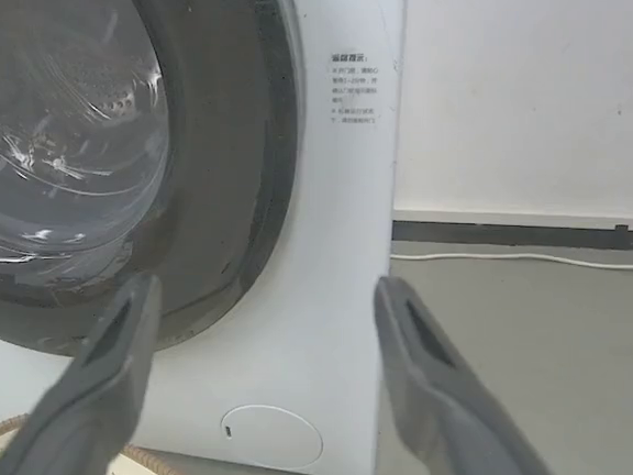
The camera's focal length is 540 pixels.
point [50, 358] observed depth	565 mm
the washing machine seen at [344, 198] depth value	406 mm
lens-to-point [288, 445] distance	586 mm
